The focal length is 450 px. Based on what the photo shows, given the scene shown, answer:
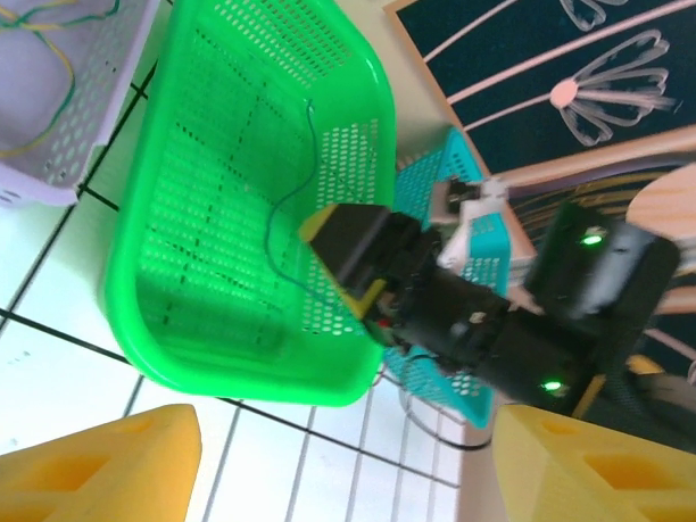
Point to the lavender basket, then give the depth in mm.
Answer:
[24, 191], 218 mm

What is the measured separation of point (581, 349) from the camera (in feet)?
0.835

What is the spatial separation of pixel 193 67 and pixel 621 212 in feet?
2.208

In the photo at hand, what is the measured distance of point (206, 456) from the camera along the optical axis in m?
0.371

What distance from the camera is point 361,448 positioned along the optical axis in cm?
53.9

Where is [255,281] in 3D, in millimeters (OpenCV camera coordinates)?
(-90, 20, 434)

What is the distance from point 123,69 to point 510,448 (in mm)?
289

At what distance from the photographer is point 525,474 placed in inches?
3.15

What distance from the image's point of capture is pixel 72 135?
275mm

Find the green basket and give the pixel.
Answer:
(149,328)

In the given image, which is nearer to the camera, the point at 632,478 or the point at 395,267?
the point at 632,478

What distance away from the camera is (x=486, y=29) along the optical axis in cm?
51.2

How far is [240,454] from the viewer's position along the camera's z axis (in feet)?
1.308

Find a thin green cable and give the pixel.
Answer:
[267, 225]

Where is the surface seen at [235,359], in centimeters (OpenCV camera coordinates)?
(-9.8, 8.6, 39.1)

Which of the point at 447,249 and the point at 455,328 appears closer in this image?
the point at 455,328

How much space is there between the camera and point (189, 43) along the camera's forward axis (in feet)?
0.956

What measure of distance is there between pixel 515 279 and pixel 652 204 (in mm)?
275

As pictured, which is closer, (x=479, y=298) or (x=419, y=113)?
(x=479, y=298)

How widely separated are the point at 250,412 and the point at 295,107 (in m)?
0.334
